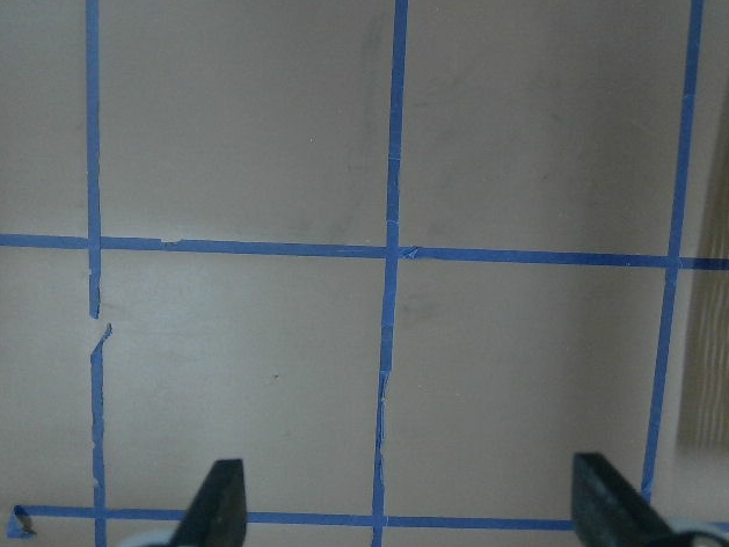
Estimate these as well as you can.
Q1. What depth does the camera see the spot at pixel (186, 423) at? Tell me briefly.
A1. Looks like 18.3 inches.

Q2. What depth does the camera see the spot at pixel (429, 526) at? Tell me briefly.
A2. Looks like 18.8 inches.

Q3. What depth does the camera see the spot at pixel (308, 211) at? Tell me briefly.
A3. Looks like 17.5 inches.

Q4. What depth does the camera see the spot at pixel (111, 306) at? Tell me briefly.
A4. Looks like 17.8 inches.

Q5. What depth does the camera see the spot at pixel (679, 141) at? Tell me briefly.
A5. Looks like 17.4 inches.

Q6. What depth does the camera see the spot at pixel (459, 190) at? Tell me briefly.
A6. Looks like 17.4 inches.

